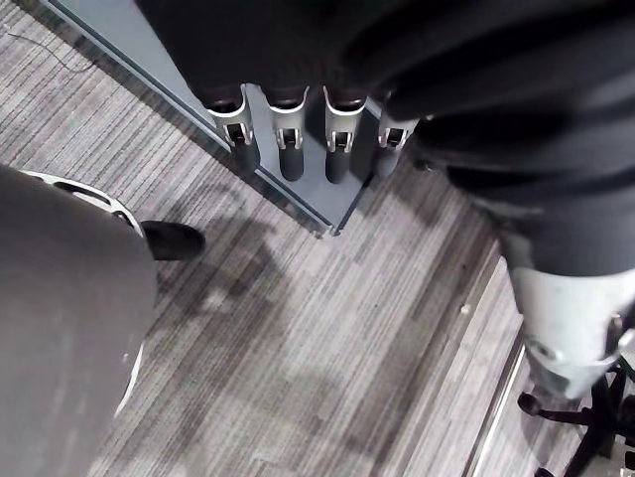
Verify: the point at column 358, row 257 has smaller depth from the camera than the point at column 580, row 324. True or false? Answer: false
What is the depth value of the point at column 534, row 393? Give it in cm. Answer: 95.2
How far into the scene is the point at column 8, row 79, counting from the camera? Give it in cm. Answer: 44.9
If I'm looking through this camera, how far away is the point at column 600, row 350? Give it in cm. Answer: 10.9
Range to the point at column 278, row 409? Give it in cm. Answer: 61.3
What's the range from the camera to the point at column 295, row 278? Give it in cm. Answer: 63.5
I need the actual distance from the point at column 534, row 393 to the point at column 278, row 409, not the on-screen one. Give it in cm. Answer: 83.0
